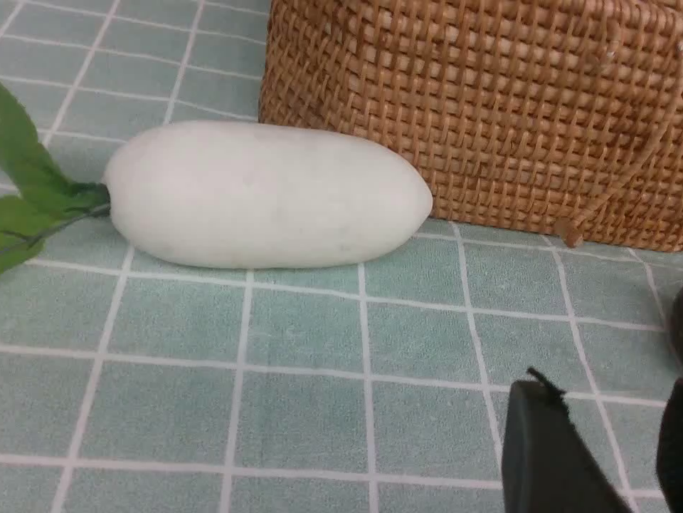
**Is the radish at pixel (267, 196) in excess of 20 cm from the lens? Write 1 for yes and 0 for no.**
1

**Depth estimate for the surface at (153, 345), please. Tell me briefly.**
I'd estimate 24.3 cm.

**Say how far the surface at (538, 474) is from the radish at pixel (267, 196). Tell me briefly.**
Roughly 18.0 cm.

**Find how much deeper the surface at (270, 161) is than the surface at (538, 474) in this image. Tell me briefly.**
It's 16.3 cm farther away.

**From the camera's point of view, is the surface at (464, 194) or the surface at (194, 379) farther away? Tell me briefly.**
The surface at (464, 194).

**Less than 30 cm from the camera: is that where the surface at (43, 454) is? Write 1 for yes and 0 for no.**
1

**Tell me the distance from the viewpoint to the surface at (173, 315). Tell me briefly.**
25.4 cm from the camera.

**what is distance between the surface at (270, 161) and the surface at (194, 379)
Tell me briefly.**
Close to 8.7 cm.

